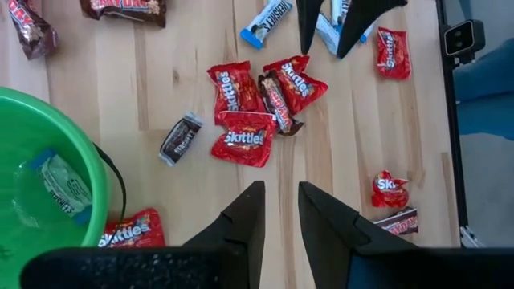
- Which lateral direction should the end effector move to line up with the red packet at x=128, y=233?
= left
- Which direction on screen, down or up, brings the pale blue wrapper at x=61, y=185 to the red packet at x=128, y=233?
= down
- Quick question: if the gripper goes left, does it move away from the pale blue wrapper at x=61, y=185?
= nope
